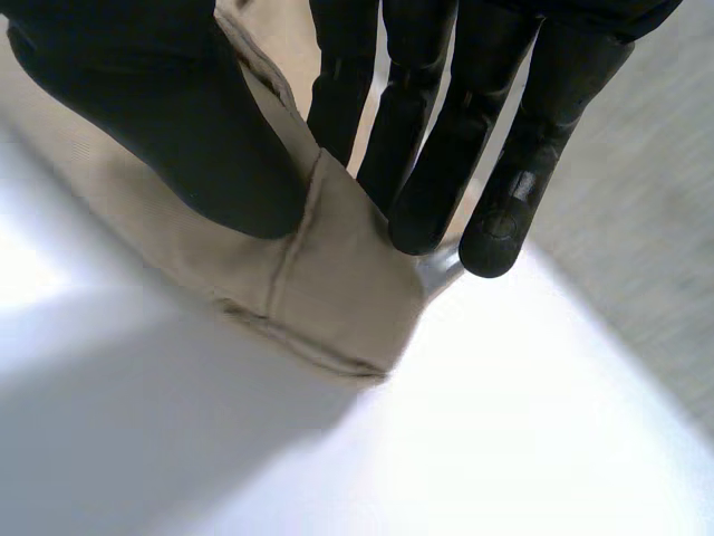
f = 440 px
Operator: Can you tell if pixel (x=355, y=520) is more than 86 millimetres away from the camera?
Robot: yep
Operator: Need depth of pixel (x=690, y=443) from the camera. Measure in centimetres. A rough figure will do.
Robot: 47 centimetres
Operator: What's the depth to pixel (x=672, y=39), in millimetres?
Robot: 475 millimetres
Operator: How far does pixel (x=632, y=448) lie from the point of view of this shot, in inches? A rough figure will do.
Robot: 14 inches
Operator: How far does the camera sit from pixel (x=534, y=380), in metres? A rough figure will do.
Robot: 0.31 metres
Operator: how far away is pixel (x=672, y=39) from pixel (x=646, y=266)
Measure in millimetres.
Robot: 253 millimetres
